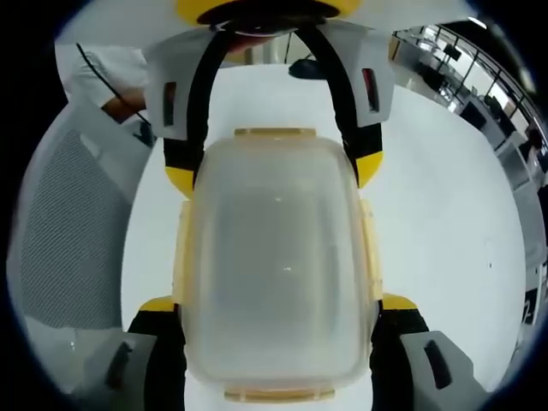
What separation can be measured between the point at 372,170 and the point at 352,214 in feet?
0.114

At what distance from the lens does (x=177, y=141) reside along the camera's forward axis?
0.094 metres

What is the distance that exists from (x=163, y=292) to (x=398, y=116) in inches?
18.06

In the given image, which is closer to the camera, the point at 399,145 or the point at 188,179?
the point at 188,179

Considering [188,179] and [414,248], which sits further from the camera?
[414,248]

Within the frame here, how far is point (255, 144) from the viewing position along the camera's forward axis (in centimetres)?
13.0

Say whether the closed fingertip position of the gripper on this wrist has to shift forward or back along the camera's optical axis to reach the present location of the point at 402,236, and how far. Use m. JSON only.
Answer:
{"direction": "forward", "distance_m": 0.043}

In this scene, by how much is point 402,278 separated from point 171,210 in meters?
0.266

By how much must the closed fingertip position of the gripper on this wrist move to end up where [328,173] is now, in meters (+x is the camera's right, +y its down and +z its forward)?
(0.025, -0.082, -0.003)

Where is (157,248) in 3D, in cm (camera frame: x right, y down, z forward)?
(-12.8, 4.0, 16.2)

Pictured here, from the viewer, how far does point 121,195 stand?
182 mm

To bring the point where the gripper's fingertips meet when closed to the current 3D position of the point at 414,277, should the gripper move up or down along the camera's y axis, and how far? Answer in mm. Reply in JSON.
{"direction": "down", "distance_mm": 20}

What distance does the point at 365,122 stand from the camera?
0.266 feet

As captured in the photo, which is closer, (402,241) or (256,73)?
(402,241)

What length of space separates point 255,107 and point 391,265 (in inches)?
11.08

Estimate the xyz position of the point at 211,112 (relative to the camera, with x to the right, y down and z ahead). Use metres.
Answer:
(-0.103, -0.156, 0.243)

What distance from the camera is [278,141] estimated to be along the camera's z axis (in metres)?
0.131

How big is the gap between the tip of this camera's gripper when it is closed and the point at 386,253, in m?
0.111

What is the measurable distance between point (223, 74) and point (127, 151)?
0.880ft

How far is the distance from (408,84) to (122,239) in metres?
3.944

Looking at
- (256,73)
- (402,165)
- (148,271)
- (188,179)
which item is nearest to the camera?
(188,179)

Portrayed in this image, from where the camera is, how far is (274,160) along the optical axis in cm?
12.6

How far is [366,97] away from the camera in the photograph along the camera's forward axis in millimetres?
69

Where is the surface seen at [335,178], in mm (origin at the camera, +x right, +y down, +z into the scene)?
(41, -23, 123)

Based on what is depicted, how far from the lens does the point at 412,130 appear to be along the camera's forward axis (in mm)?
249

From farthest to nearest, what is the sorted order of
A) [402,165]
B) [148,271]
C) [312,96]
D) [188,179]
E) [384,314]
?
[312,96], [402,165], [148,271], [188,179], [384,314]

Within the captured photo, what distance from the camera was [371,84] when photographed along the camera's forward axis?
65 mm
